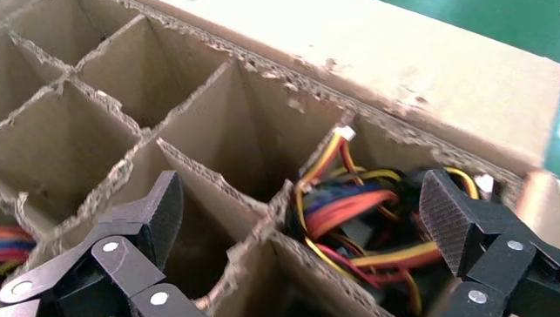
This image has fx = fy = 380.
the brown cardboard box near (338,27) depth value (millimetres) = 261
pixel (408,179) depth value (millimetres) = 214
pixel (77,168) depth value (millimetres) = 298
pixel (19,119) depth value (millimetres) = 246
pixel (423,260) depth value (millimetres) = 194
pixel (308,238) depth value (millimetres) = 188
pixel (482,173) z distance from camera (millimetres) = 192
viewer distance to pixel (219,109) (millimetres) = 263
